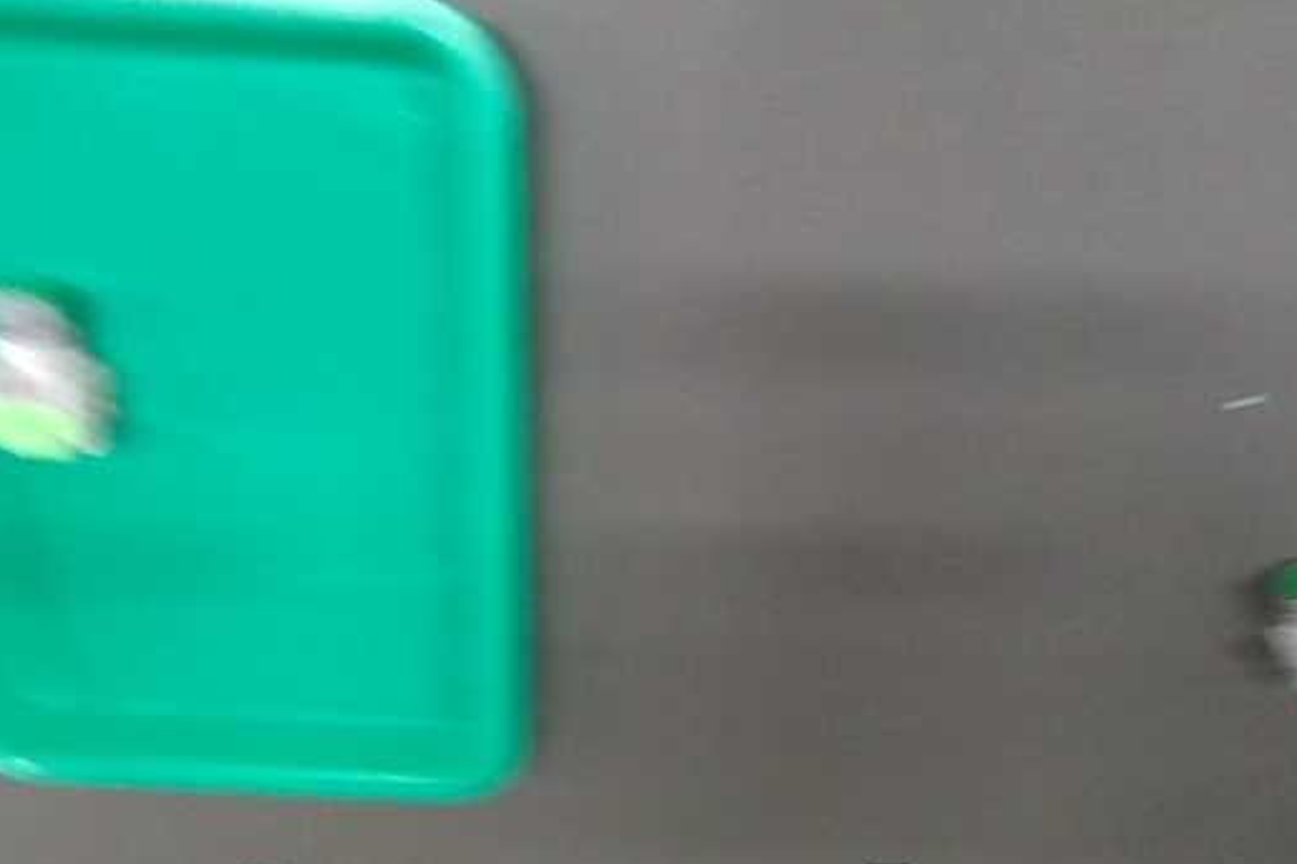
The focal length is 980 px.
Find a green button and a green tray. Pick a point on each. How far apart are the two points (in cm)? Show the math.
Green button: pixel (31, 376), depth ~ 36.8 cm
Green tray: pixel (494, 454), depth ~ 37.8 cm
Gap in the image plane ~ 17.8 cm
Depth gap = 37.8 - 36.8 = 1.0 cm
Total distance = sqrt(gap in the image plane**2 + depth gap**2) = sqrt(17.8**2 + 1.0**2) = 17.8 cm
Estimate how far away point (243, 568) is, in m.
0.43
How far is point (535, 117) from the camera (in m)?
0.35
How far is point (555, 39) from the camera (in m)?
0.34
